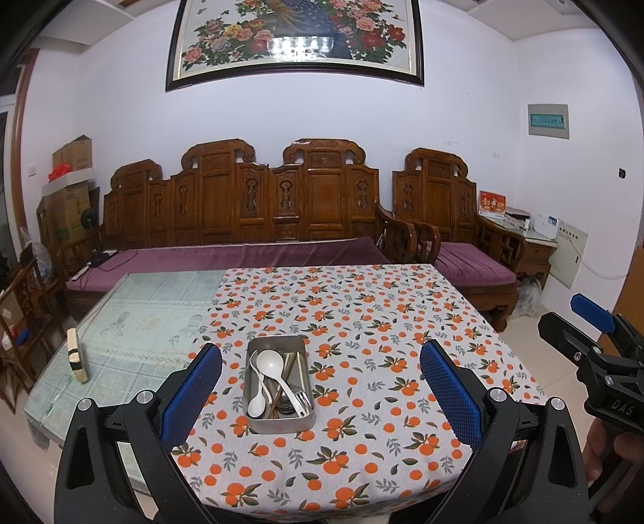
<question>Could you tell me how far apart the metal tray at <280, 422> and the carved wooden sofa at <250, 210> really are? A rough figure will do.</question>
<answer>1.4m</answer>
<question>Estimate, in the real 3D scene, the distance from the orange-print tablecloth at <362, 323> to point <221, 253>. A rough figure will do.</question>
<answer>1.0m</answer>
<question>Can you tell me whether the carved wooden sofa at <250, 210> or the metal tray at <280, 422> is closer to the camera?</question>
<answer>the metal tray</answer>
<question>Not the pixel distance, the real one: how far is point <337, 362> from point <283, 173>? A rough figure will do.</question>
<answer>1.3m</answer>
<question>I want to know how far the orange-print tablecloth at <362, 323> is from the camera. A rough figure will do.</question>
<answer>0.7m</answer>
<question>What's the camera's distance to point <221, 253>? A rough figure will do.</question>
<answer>1.4m</answer>
